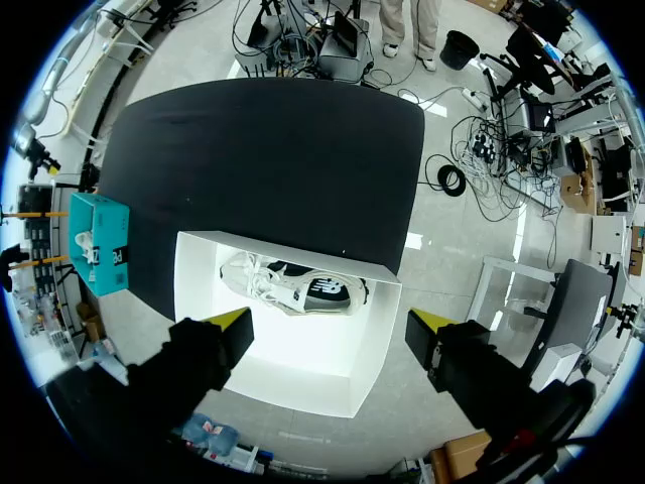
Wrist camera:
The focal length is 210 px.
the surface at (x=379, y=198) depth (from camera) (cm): 42
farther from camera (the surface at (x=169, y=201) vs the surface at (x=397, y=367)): surface at (x=397, y=367)
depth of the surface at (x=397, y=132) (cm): 40
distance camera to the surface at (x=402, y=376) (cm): 123
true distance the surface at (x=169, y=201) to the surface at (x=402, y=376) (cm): 166
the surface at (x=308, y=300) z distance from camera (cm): 37
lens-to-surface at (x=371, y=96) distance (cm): 40
